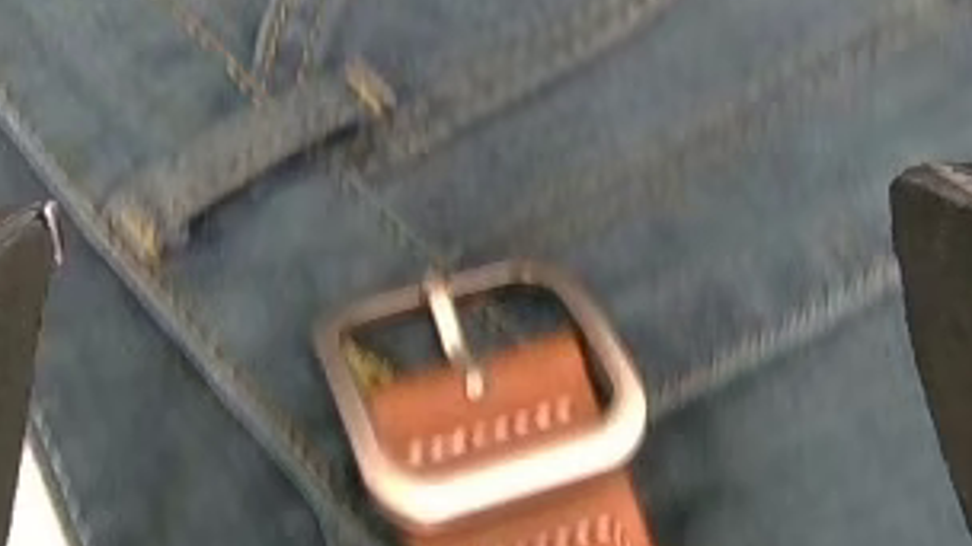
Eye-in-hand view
Give your best guess for how wide the silver buckle is. Answer in millimeters. Say it as you would aloud. forty millimetres
What's the depth to the silver buckle? Answer in millimeters. Say it as you would aloud. one hundred fifty-nine millimetres
